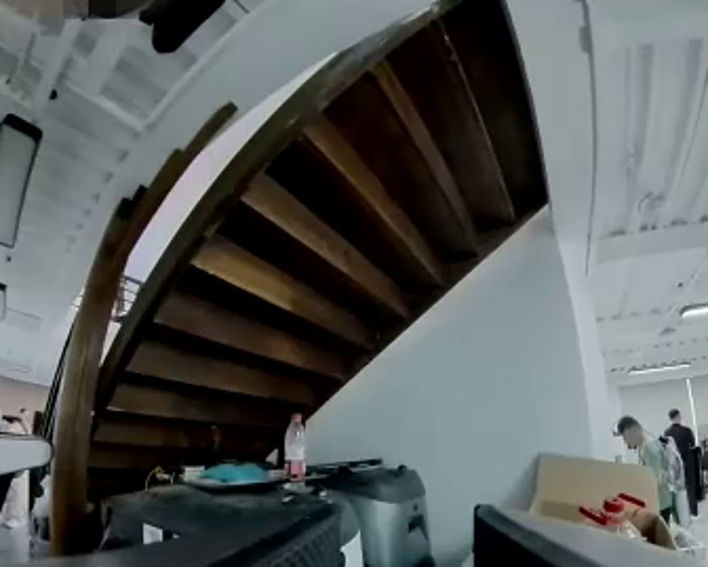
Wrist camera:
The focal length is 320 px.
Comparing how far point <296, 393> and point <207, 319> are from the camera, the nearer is point <207, 319>.
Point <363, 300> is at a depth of 1.64 metres.
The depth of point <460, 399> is 1.53 metres.
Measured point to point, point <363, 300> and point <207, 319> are 0.75 metres apart.
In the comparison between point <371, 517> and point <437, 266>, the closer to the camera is point <371, 517>.
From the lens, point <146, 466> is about 1.48 metres away.
